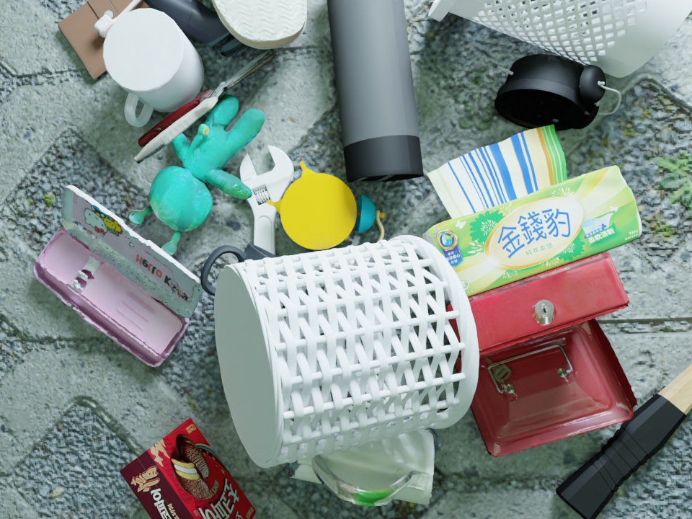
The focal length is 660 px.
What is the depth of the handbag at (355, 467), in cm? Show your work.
Edges: (291, 466), (434, 463)
Physical span ~ 14.4 cm
Span in pixels = sqrt((434 - 291)**2 + (466 - 463)**2) = 143 px
Depth = focal length * physical span / span in pixels = 660 * 14.4 / 143 = 66.5 cm
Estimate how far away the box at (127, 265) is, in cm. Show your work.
Edges: (54, 232), (185, 331)
Physical span ~ 19.1 cm
Span in pixels = sqrt((185 - 54)**2 + (331 - 232)**2) = 164 px
Depth = focal length * physical span / span in pixels = 660 * 19.1 / 164 = 76.9 cm
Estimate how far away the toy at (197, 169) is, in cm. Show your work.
Edges: (133, 224), (262, 112)
Physical span ~ 19.4 cm
Span in pixels = sqrt((262 - 133)**2 + (224 - 112)**2) = 171 px
Depth = focal length * physical span / span in pixels = 660 * 19.4 / 171 = 74.9 cm
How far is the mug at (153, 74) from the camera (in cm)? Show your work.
Edges: (132, 9), (173, 111)
Physical span ~ 12.6 cm
Span in pixels = sqrt((173 - 132)**2 + (111 - 9)**2) = 110 px
Depth = focal length * physical span / span in pixels = 660 * 12.6 / 110 = 75.6 cm
